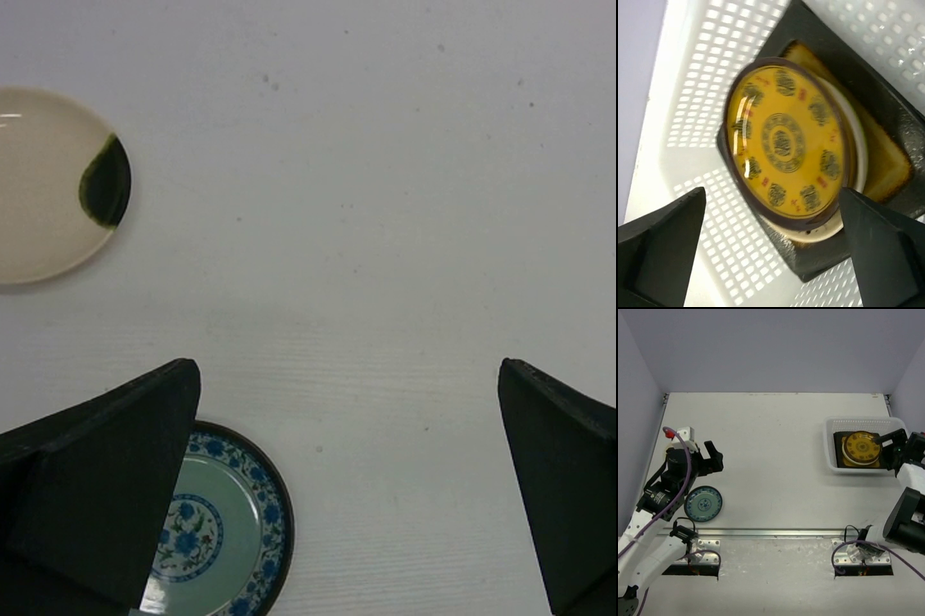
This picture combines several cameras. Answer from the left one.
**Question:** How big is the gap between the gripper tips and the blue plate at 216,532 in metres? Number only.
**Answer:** 0.239

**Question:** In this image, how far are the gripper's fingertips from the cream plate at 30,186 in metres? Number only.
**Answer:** 0.328

